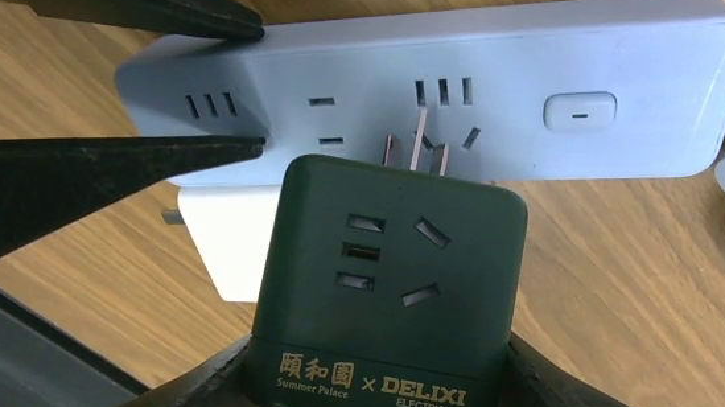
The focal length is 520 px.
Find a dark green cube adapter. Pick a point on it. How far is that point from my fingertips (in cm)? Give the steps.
Where the fingertips would meet: pixel (380, 337), depth ≈ 14.9 cm
Dark green cube adapter: pixel (386, 312), depth ≈ 11.1 cm
Forward = object depth − fingertip depth = 11.1 − 14.9 = -3.8 cm
Right of the fingertips ≈ 0.3 cm
Down from the fingertips ≈ -1.0 cm
Straight-line distance = √(forward² + right² + down²) = √((-3.8)² + 0.3² + (-1.0)²) = 3.9 cm
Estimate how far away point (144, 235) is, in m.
0.24
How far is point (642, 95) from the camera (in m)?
0.13
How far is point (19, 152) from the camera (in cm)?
9.3
